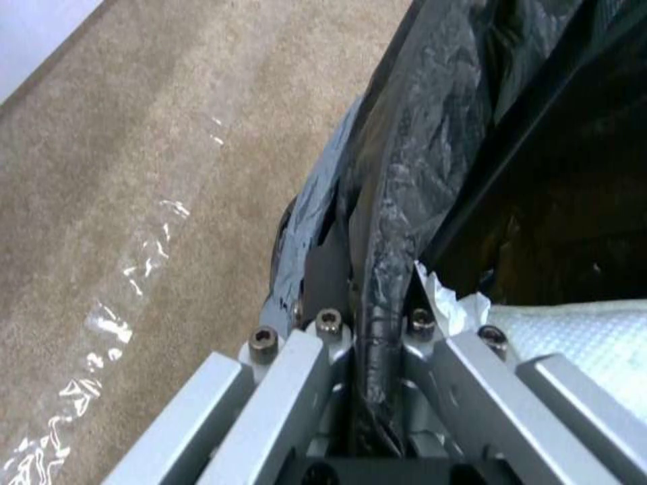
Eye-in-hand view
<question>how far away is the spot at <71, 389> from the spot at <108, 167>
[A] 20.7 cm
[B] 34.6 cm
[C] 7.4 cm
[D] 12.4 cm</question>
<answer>A</answer>
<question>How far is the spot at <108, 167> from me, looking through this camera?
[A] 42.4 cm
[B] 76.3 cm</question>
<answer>A</answer>
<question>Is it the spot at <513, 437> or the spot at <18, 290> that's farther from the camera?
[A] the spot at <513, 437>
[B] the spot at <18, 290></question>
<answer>B</answer>
